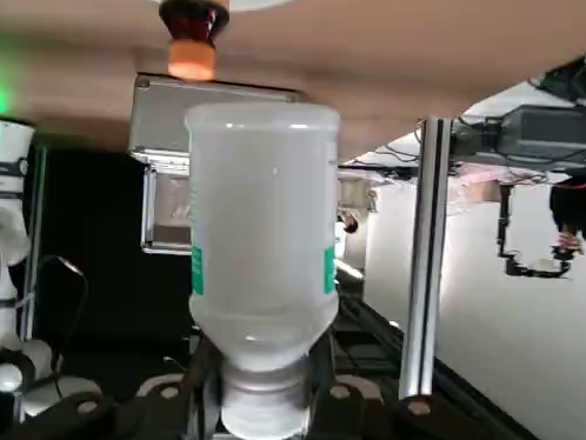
**Question:** Which sits closer to the camera, the spot at pixel x=351, y=33 or the spot at pixel x=448, y=435, in this frame?
**Answer:** spot at pixel x=448, y=435

**Question:** How far away from the viewer does the spot at pixel x=438, y=95 sit? Measure in inches. Round it. Leave out the unit.
**Answer:** 26

**Question:** Report the depth value at the spot at pixel x=13, y=67. Measure in inches. Round it. Leave out the unit.
**Answer:** 27

**Question:** Could you tell me how far apart the spot at pixel x=448, y=435 and the spot at pixel x=199, y=271 really are? Measure in inches. Round it. Leave out the unit.
**Answer:** 3

**Question:** I need to know: is the spot at pixel x=60, y=224 over 40 in from the camera?
**Answer:** yes

**Question:** does the spot at pixel x=150, y=410 sit closer to the lens than the spot at pixel x=199, y=271 does
**Answer:** yes

